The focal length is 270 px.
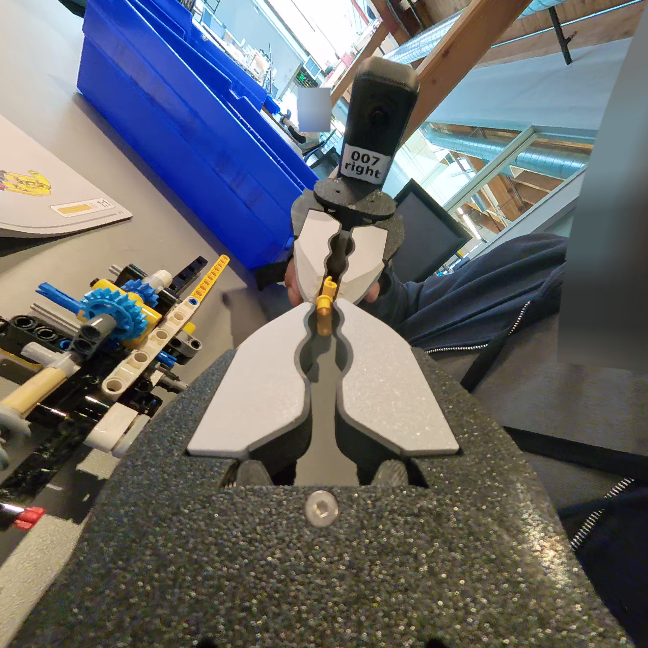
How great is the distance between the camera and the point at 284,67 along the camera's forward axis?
15.738 ft

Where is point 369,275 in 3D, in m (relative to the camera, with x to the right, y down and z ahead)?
(0.030, -0.032, 0.180)

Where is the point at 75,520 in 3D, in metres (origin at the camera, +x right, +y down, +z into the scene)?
(-0.090, 0.071, 0.099)

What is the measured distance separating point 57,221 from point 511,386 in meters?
0.373

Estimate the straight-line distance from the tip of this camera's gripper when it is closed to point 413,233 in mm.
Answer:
785

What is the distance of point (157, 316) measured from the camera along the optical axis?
0.111 metres

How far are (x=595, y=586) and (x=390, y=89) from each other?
1.112ft

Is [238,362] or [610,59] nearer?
[238,362]

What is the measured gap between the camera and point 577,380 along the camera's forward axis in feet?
0.736

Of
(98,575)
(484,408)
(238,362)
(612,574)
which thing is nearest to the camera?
(98,575)

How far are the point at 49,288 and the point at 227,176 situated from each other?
8.29 inches

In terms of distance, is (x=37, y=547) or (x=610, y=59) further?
(x=610, y=59)

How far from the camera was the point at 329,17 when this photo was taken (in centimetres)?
457.6

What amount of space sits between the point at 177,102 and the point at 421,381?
334mm

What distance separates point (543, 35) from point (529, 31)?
22.5 cm

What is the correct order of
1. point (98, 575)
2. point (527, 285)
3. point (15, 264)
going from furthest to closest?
point (527, 285), point (15, 264), point (98, 575)

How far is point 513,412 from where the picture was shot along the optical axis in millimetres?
243

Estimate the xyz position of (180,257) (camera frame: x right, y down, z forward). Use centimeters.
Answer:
(-12.4, -5.8, 23.5)

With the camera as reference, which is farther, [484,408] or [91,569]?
[484,408]

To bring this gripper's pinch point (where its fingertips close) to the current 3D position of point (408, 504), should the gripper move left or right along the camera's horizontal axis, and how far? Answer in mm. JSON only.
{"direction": "right", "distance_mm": 16}

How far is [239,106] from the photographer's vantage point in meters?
0.429

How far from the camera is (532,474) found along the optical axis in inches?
2.32

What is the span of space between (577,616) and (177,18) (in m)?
0.784

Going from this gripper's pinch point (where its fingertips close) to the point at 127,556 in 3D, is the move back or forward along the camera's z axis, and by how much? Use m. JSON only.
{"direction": "back", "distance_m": 0.100}

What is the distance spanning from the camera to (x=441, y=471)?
0.195 feet

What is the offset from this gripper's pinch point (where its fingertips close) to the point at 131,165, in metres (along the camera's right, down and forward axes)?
(-0.193, -0.150, 0.129)

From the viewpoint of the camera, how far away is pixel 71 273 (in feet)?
0.516
